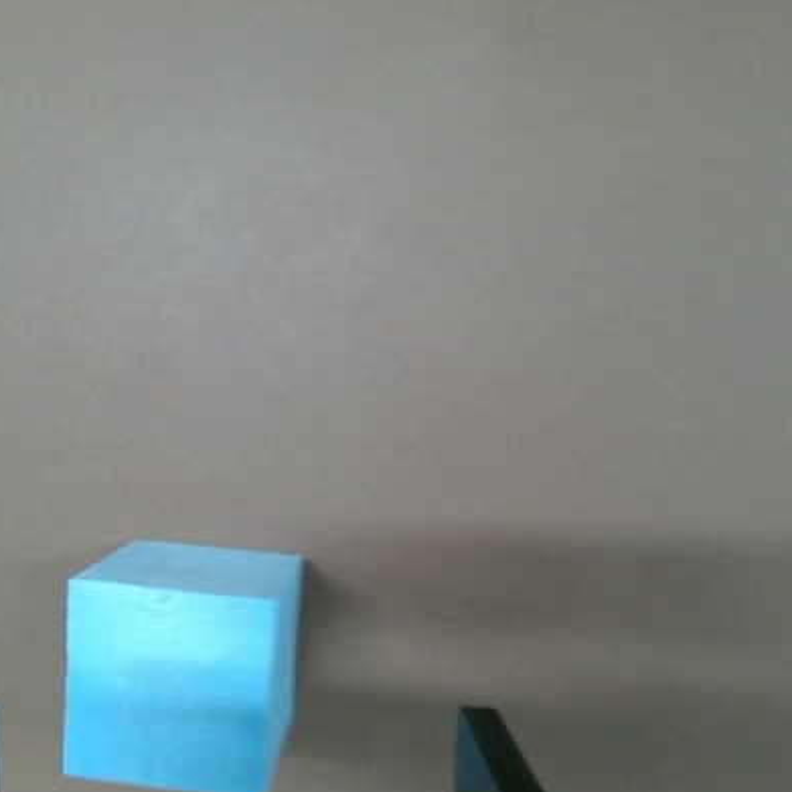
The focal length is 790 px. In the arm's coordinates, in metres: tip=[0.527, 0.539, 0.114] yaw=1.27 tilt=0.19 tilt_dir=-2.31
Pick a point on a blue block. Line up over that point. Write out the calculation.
Blue block: at (183, 630)
Spot straight below the gripper: (266, 663)
Offset right in the image ≈ -0.021 m
Offset up in the image ≈ 0.008 m
Image right, in the arm's axes = (cos(yaw), sin(yaw)) = (cos(1.27), sin(1.27)) = (0.296, 0.955)
Image up, in the arm's axes = (-sin(yaw), cos(yaw)) = (-0.955, 0.296)
Move = offset right × image right + offset up × image up = -0.021 × (0.296, 0.955) + 0.008 × (-0.955, 0.296) = (-0.014, -0.018) m
Goal = tip + move = (0.527, 0.539) + (-0.014, -0.018) = (0.513, 0.521) m
Length of the move = √((-0.014)² + (-0.018)²) = 0.023 m
Lined up before the move (within 0.02 m)? 0.023 ≥ 0.02, so no
